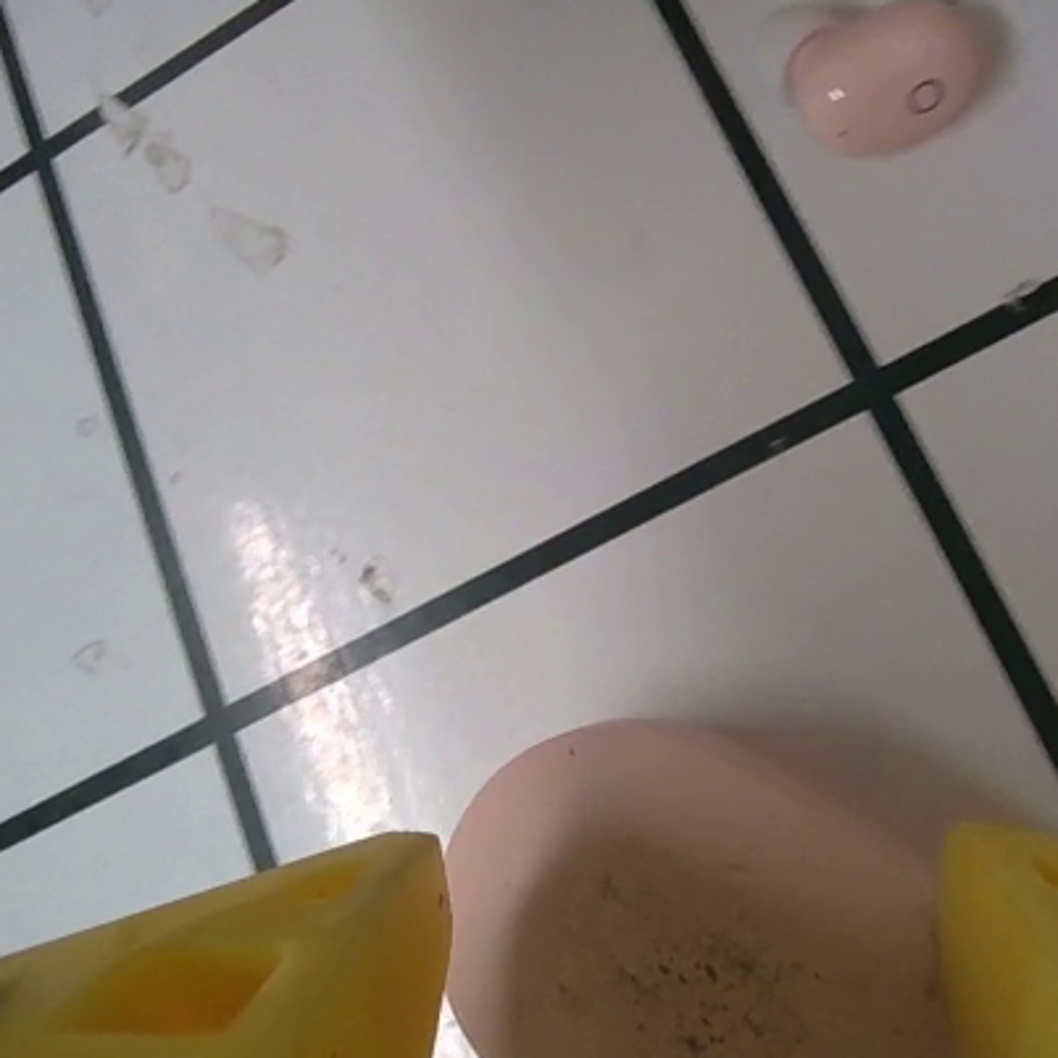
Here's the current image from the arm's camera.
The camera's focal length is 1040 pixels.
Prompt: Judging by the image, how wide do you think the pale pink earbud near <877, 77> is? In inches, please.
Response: 0.9in

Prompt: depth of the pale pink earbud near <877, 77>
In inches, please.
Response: 4.8in

